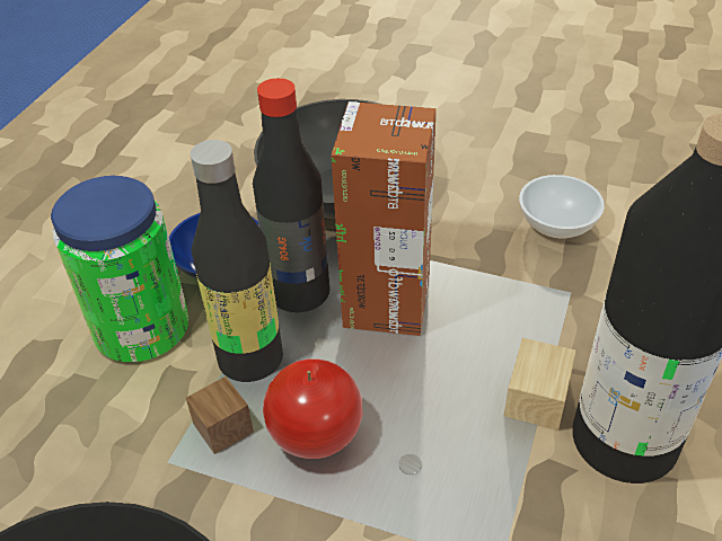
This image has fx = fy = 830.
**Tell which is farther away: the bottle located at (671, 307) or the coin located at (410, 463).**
the coin

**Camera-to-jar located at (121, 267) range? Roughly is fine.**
0.68 m

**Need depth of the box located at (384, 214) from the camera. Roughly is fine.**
0.68 m

